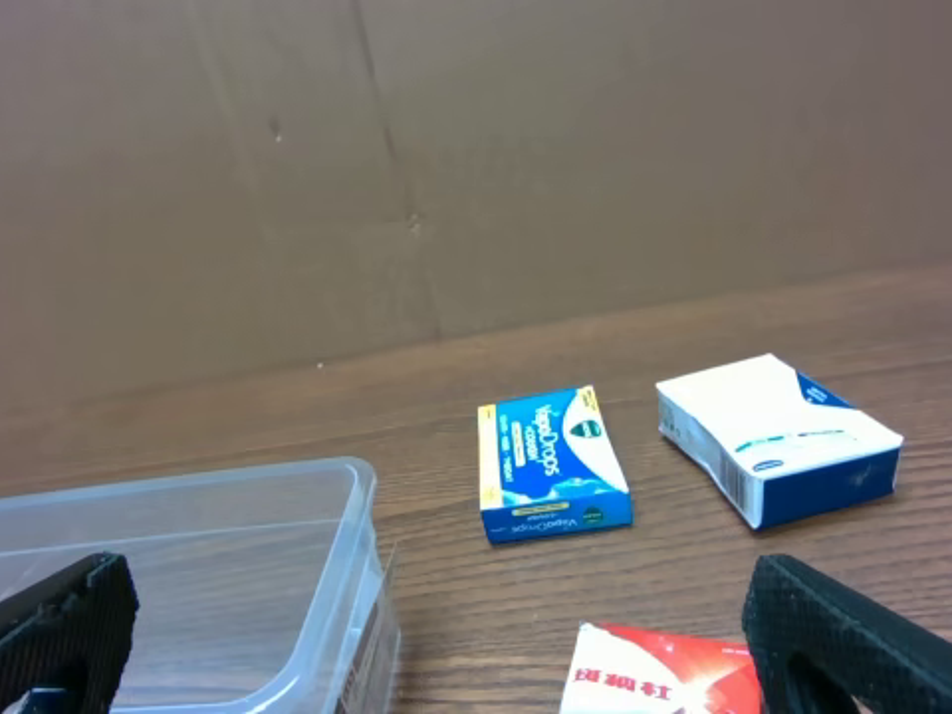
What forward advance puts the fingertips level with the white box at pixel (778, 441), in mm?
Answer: 215 millimetres
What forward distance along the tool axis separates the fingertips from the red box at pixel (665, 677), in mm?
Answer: 98 millimetres
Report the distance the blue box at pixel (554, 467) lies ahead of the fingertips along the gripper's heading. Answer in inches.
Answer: 9.6 inches
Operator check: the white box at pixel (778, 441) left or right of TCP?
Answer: right
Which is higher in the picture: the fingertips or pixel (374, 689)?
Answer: the fingertips
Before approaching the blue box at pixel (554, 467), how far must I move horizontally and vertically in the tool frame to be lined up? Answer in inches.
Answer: 2.8 inches to the right and 5.7 inches down
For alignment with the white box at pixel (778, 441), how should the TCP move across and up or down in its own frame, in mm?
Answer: 180 millimetres to the right and 109 millimetres down
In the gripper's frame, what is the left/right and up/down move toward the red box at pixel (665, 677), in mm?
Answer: 88 millimetres to the right and 140 millimetres down
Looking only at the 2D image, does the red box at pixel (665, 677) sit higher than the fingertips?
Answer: no
